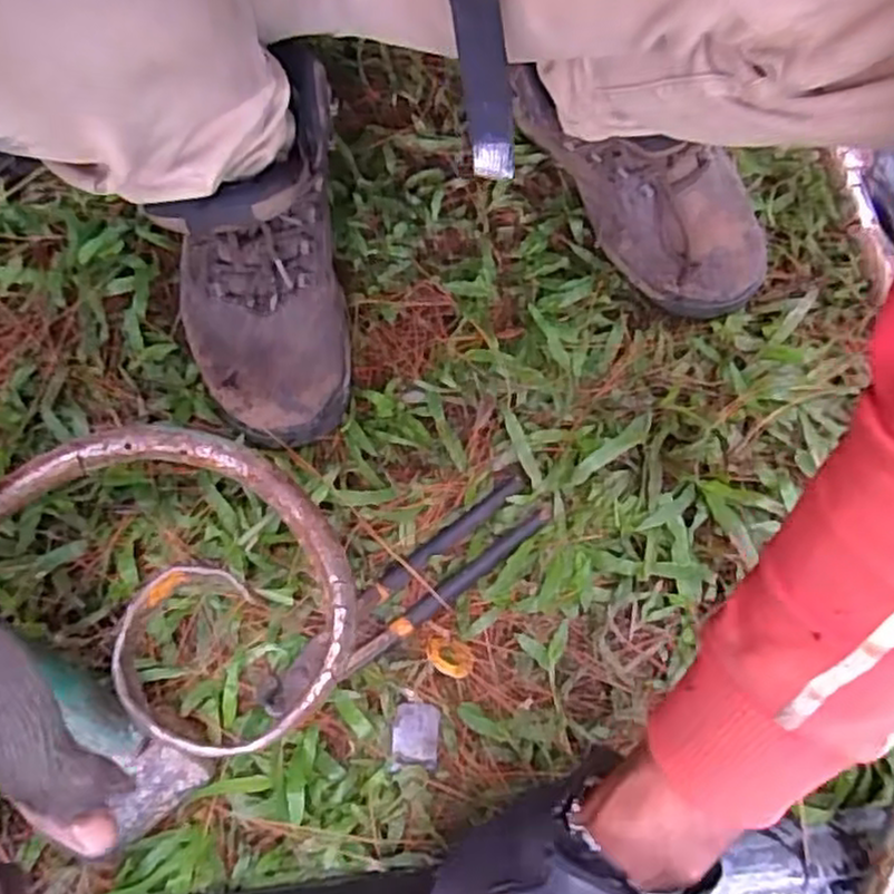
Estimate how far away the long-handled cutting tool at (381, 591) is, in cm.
52.1
